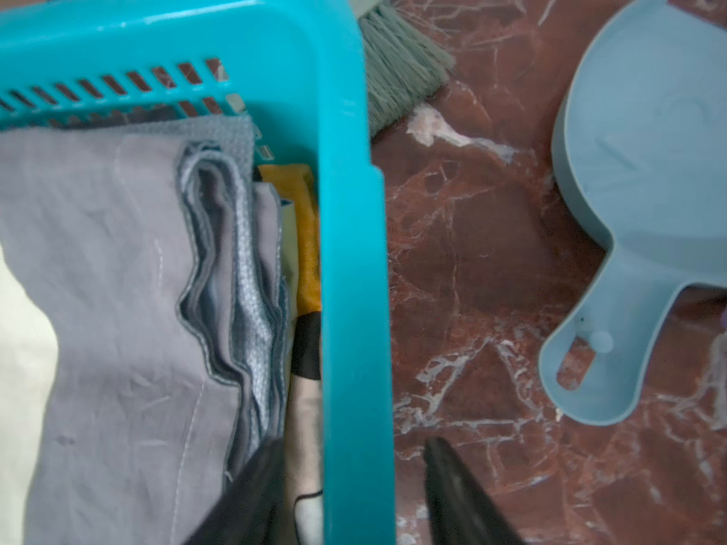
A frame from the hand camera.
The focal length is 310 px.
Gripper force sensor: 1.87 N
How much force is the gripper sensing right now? The gripper is sensing 1.87 N of force.
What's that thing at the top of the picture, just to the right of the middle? It is a brush with greenish-grey bristles, only partly in view.
Range to the small brush at pixel (397, 62)? Measure in cm. Answer in JSON. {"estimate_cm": 19}
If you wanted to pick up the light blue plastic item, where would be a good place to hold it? By its handle
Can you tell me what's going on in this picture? A turquoise plastic basket of folded fabric sits on a reddish-brown marbled surface, with a light blue handled item and some greenish-grey bristles nearby, and dark gripper fingers at the bottom edge.
Between the point at pixel (681, 164) and the spot at (6, 272), which is further from where the shot was taken? Answer in JSON. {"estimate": "point at pixel (681, 164)"}
What is the depth value of the spot at (699, 273)? Measure in cm. Answer in JSON. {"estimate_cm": 15}
